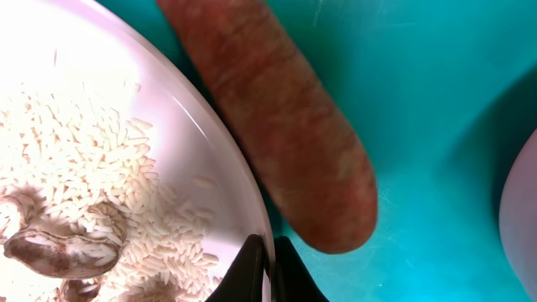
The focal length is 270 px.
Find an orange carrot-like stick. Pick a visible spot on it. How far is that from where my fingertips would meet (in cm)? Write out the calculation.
Where the fingertips would meet: at (266, 248), depth: about 9.5 cm
Orange carrot-like stick: at (277, 126), depth: about 6.2 cm
Forward = object depth - fingertip depth = 6.2 - 9.5 = -3.3 cm
Right of the fingertips: about 0.3 cm
Down from the fingertips: about -3.9 cm
Distance = sqrt(forward^2 + right^2 + down^2) = sqrt((-3.3)^2 + 0.3^2 + (-3.9)^2) = 5.1 cm
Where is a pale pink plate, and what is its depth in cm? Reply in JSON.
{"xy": [126, 100], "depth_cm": 8.4}
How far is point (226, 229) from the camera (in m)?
0.099
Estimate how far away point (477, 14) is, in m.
0.072
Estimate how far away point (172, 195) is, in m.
0.096
